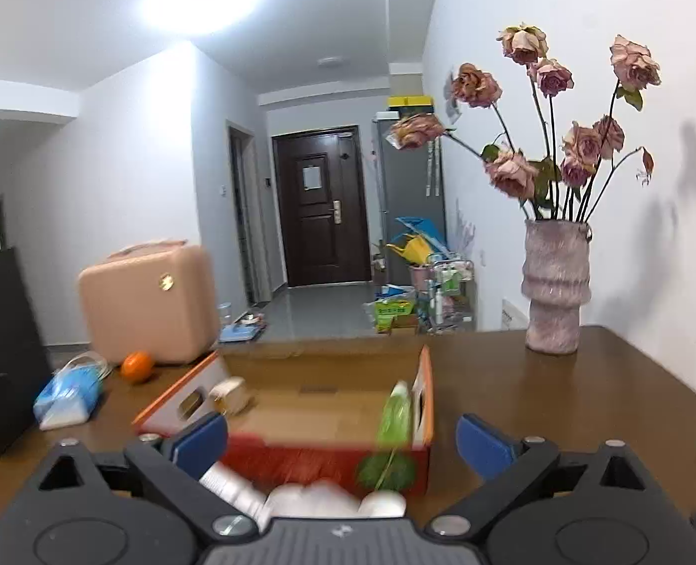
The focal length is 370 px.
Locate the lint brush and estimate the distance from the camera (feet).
I don't see any lint brush in this image.
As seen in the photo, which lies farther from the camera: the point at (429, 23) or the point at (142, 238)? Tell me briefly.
The point at (142, 238) lies farther out.
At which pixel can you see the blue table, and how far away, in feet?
I'd need a view that shows the blue table, and this one doesn't.
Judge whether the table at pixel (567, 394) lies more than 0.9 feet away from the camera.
Yes.
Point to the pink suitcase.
(148, 304)
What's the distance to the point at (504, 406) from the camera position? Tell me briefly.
Looks like 1.5 feet.
